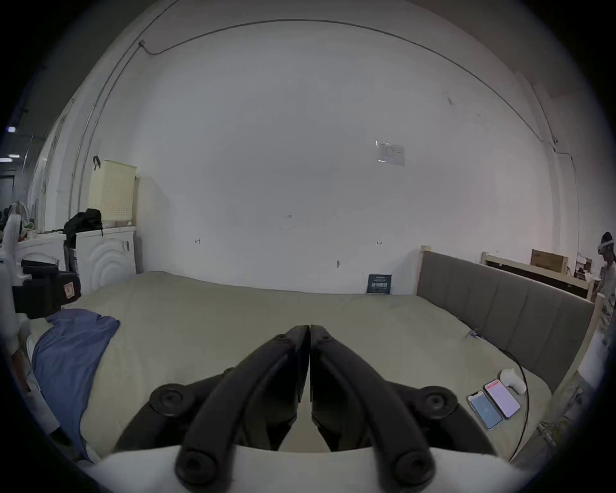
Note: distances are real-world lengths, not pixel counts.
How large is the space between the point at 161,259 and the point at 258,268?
82.9 cm

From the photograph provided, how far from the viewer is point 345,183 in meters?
1.10

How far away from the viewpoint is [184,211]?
1096 millimetres

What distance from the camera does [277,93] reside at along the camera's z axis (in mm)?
1000

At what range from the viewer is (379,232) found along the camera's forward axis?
1.14 metres

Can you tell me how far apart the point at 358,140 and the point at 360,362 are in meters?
1.30

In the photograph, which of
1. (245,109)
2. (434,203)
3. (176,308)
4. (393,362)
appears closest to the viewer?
(393,362)

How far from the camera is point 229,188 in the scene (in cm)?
108.6

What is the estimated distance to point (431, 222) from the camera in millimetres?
1140

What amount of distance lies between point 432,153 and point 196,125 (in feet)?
5.93

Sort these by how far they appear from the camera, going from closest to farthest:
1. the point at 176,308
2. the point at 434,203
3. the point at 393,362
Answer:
the point at 393,362 < the point at 176,308 < the point at 434,203

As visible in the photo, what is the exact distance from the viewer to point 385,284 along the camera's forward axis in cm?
118.1

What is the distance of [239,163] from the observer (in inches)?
42.04

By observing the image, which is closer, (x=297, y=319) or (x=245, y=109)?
(x=297, y=319)

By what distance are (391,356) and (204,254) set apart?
47.97 inches

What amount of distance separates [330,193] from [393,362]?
964 mm

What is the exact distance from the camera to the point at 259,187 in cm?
109.3

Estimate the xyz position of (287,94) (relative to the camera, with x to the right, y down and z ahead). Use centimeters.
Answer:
(-14.5, -108.8, 100.5)

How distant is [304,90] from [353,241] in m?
1.16

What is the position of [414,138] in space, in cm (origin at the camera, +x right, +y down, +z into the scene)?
(79.7, -81.5, 106.3)

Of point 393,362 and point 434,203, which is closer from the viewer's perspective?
point 393,362

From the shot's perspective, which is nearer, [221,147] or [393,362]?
[393,362]

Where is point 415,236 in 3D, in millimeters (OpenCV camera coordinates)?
(760, -73, 1150)
